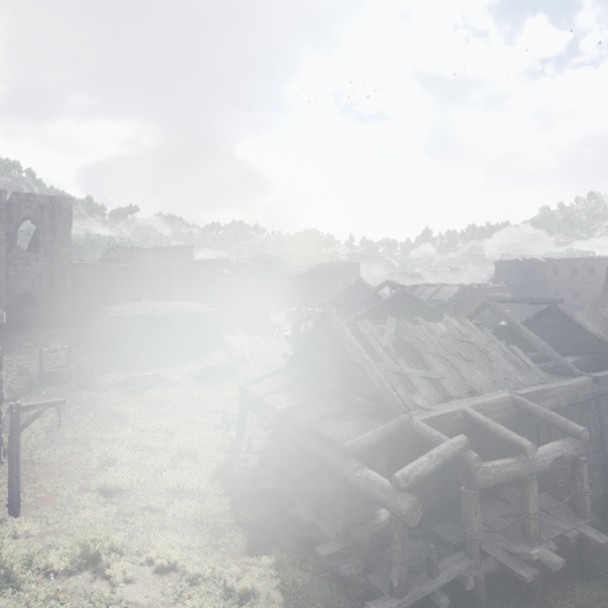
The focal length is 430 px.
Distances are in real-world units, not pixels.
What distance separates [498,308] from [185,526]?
1674 cm

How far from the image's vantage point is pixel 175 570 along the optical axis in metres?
11.5

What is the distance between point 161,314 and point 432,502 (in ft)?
78.4

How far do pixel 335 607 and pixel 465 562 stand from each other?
356cm

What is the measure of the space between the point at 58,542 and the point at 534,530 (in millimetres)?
13142

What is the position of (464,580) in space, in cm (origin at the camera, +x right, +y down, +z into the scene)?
(398, 686, 1168)

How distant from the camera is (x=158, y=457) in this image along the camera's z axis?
18267mm

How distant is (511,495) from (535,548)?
8.46ft

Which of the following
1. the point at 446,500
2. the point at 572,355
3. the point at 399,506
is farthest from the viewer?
the point at 572,355

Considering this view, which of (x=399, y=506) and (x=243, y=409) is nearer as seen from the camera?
(x=399, y=506)

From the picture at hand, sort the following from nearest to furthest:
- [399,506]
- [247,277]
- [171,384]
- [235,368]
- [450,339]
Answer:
[399,506], [450,339], [171,384], [235,368], [247,277]

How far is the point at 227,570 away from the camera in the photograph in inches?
454

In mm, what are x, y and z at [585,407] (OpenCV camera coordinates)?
(11022, 3998, 17969)

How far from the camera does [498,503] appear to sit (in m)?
15.0

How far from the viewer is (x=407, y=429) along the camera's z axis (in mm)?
14140

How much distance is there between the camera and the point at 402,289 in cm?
3225

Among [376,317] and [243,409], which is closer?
[243,409]

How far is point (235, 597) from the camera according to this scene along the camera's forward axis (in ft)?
35.0

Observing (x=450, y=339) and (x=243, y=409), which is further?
(x=243, y=409)

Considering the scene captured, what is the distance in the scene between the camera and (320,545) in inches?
520

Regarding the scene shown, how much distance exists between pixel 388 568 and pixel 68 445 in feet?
44.7

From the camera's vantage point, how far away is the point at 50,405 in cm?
1353

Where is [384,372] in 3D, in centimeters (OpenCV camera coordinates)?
(289, 243, 1608)
